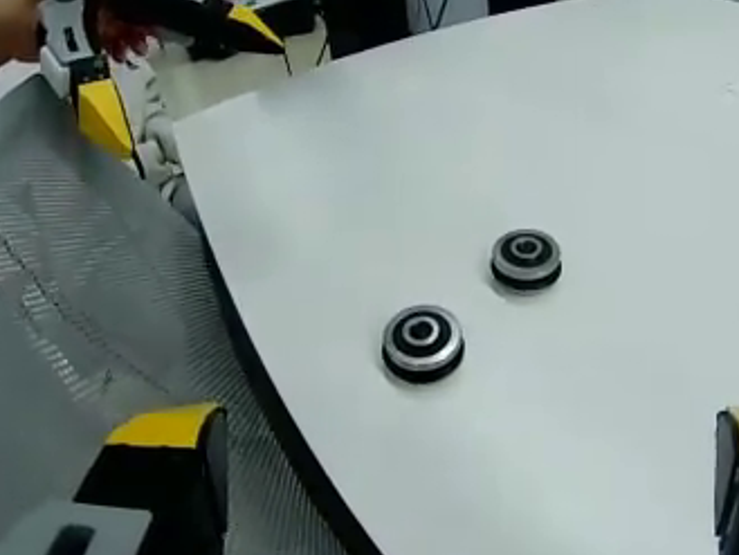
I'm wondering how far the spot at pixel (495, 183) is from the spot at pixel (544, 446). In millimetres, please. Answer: 222
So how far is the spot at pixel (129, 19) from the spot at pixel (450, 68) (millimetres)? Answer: 414
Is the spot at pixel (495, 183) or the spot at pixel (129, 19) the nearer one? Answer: spot at pixel (129, 19)
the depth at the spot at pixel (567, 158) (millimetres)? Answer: 370
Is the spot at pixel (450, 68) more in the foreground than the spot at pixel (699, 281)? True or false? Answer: false
